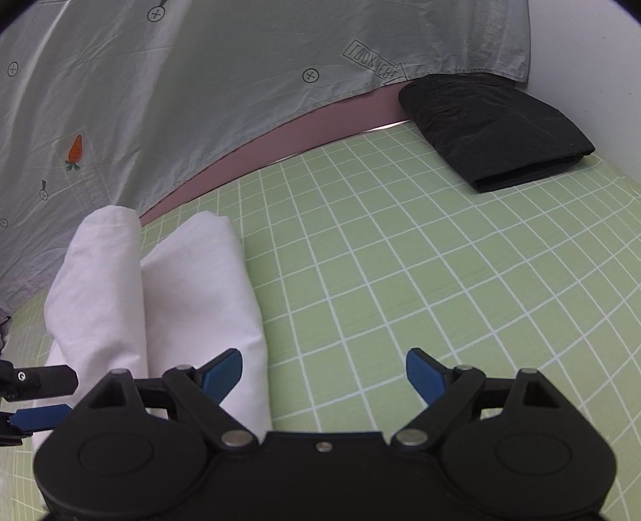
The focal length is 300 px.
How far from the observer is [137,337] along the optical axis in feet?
0.649

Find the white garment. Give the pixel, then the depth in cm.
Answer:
[160,288], 28.0 cm

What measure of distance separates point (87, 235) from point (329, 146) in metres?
0.385

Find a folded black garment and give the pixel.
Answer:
(493, 132)

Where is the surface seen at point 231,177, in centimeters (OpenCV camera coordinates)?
(-16.2, -17.4, 47.2)

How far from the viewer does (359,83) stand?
42.9 centimetres

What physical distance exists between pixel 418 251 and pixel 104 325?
283 mm

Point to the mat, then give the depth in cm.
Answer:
[401, 281], 26.0 cm

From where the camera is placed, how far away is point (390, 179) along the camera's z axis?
0.364 meters

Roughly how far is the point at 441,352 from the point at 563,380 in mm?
105

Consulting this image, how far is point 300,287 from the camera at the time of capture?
0.283 meters

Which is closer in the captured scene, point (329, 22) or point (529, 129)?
point (529, 129)

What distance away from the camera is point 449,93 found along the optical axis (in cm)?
38.4

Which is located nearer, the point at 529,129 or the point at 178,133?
the point at 529,129

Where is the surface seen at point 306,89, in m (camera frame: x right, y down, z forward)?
(-0.034, -0.314, 0.424)

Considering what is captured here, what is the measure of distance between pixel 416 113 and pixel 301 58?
0.206m

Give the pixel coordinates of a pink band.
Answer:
(281, 140)

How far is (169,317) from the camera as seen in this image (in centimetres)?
26.9

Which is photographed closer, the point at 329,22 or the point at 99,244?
the point at 99,244

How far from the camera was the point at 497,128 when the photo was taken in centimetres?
32.3

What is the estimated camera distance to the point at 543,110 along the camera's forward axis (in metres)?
0.330
